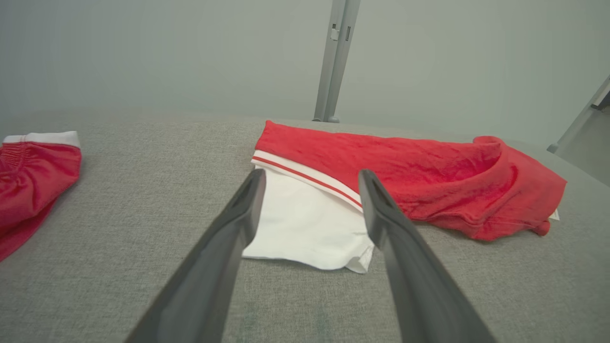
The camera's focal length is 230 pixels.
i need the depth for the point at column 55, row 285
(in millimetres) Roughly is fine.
148
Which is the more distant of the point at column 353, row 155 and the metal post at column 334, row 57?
metal post at column 334, row 57
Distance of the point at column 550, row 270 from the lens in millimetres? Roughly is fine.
215
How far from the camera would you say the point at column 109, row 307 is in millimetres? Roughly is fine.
144
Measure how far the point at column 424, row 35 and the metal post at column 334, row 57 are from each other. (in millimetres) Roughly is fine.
261
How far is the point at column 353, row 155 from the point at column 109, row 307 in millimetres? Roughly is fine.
226
